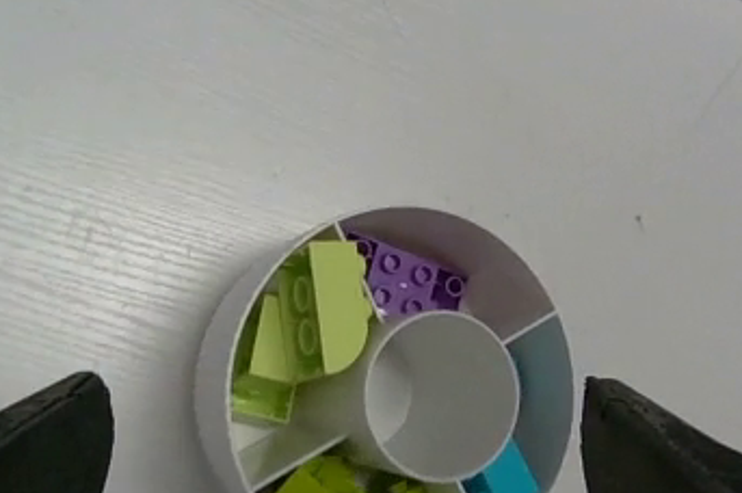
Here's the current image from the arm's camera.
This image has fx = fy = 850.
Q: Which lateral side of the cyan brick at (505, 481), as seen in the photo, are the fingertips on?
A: Left
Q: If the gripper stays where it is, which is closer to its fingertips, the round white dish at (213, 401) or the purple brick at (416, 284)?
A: The round white dish
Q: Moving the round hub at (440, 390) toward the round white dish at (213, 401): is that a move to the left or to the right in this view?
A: Left
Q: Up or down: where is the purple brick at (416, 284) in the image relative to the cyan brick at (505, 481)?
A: Up
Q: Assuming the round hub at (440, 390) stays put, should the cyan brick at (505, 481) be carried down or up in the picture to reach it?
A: Up
